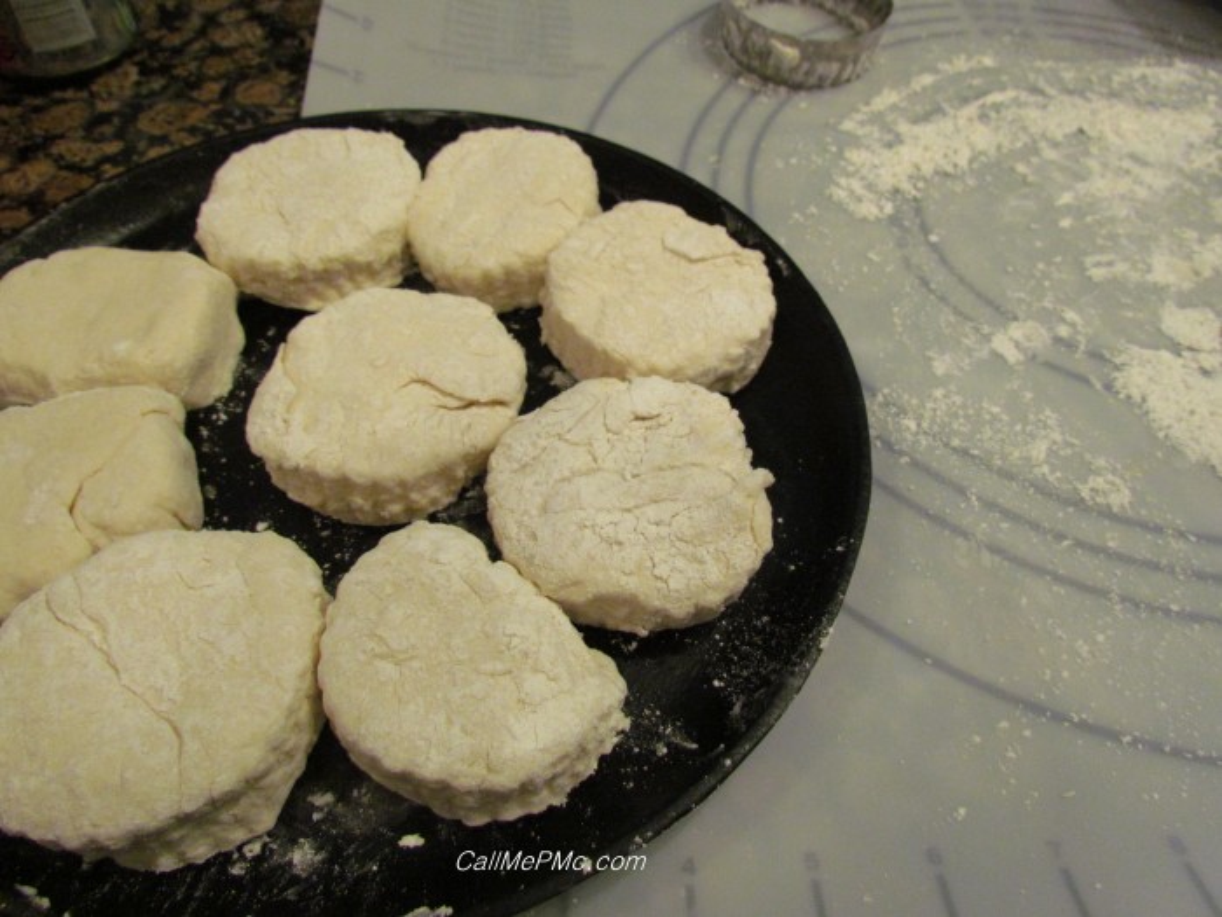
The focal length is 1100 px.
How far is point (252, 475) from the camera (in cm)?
27.4
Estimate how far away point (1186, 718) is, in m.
0.266
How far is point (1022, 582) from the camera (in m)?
0.284
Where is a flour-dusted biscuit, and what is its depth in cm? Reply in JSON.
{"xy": [461, 680], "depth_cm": 22.2}
